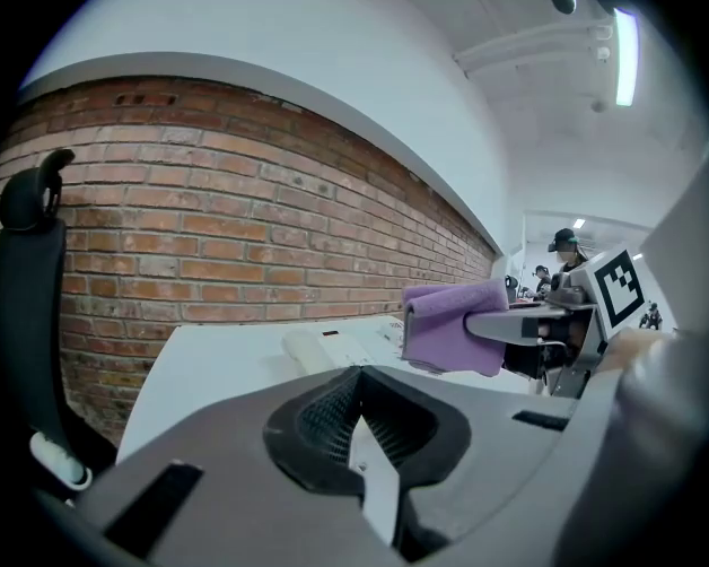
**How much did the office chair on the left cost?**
The photo doesn't show what the chair cost, so I can't tell.

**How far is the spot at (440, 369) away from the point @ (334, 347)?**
205 millimetres

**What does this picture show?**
A wide-angle view from a gripper shows a white table by a brick wall, with another gripper holding a folded purple cloth and a few people in the background.

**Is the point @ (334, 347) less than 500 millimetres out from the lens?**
yes

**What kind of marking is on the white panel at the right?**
It has a black-and-white square marker, like a blocky printed code.

